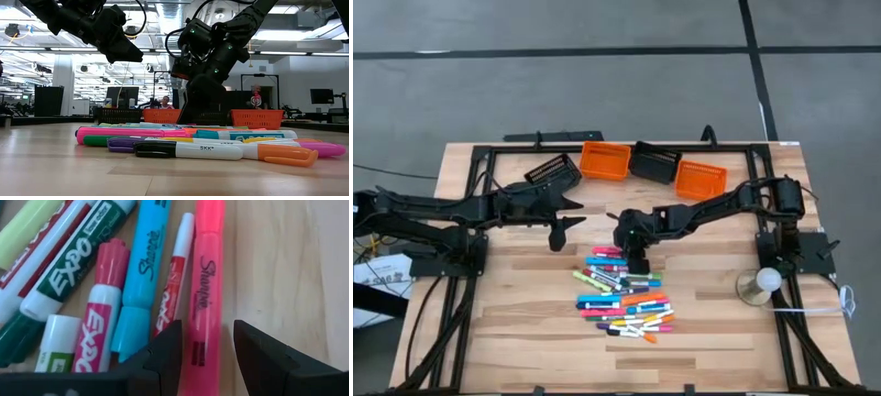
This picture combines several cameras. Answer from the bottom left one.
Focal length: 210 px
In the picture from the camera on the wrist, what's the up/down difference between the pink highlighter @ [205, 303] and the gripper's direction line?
Up 12mm.
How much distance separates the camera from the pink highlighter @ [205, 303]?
Roughly 109mm.
